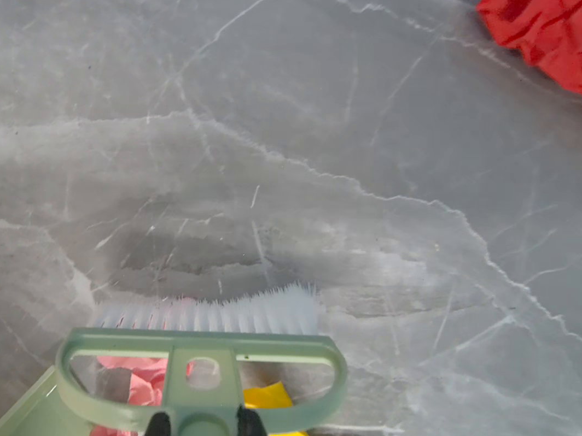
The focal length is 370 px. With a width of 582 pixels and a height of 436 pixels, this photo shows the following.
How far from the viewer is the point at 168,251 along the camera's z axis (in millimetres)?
188

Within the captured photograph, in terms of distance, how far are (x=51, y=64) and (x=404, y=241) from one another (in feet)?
0.69

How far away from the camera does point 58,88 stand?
0.19m

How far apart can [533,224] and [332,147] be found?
10.0cm

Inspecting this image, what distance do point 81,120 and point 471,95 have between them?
20.3cm

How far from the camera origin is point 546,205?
0.21 meters

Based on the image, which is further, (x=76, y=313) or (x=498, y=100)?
(x=498, y=100)

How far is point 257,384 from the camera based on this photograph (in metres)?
0.19

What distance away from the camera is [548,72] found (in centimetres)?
19.9

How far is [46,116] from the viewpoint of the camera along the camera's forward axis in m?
0.18

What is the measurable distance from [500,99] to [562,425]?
0.480ft

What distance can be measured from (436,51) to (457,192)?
6.7 centimetres

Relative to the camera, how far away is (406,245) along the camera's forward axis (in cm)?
20.1

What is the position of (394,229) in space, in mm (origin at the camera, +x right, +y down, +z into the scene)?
(48, 5, 201)

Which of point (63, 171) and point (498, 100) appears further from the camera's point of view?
point (498, 100)

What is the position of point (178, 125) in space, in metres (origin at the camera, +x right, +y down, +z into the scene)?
(-0.062, -0.047, 0.192)

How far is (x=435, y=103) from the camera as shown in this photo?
0.21 m

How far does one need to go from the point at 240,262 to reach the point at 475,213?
0.381 feet

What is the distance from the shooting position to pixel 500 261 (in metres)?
0.21

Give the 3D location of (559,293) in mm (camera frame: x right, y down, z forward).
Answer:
(120, 33, 208)

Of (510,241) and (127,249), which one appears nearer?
(127,249)
